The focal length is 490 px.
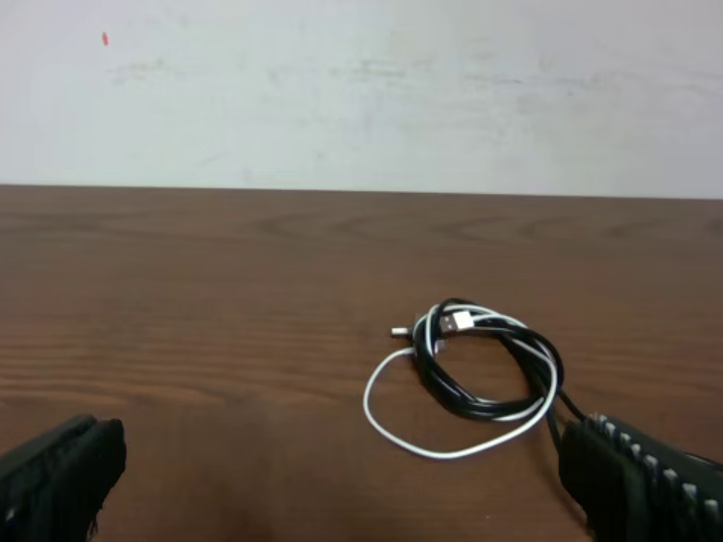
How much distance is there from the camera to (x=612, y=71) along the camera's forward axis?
0.578 m

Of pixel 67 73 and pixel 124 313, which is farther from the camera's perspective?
pixel 67 73

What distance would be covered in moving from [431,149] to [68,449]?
0.575m

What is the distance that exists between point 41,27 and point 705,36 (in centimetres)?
73.6

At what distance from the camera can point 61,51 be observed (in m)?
0.516

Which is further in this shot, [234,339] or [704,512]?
[234,339]

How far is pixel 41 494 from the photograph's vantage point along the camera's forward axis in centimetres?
7.1

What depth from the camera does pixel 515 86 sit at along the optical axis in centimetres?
57.8

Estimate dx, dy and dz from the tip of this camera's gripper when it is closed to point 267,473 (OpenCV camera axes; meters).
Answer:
(-0.049, 0.080, 0.177)

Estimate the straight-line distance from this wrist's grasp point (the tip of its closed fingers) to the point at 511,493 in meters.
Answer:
0.217

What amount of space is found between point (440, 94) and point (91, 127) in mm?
410

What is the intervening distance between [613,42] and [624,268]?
0.267 meters

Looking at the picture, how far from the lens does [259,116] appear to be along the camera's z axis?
1.867 feet

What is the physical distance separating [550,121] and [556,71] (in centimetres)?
5.8

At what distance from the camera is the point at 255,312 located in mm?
397

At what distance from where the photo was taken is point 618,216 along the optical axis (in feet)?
2.005

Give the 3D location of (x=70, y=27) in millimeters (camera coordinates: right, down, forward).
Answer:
(-310, -258, 505)

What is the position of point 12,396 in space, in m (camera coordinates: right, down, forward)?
(-0.225, 0.081, 0.305)

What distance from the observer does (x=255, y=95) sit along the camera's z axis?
0.557 m

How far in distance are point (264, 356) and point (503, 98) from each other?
1.395 feet

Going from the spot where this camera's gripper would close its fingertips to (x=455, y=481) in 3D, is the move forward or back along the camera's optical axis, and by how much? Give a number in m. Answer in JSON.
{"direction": "forward", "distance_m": 0.181}

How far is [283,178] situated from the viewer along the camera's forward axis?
61.1 centimetres

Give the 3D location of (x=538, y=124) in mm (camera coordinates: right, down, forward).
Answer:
(216, -179, 603)

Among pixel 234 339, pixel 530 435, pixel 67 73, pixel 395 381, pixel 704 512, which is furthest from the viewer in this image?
pixel 67 73

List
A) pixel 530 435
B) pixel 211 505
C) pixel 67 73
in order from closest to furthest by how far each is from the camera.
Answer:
pixel 211 505, pixel 530 435, pixel 67 73

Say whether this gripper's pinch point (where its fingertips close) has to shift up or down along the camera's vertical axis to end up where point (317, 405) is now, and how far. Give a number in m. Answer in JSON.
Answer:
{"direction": "down", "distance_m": 0.054}
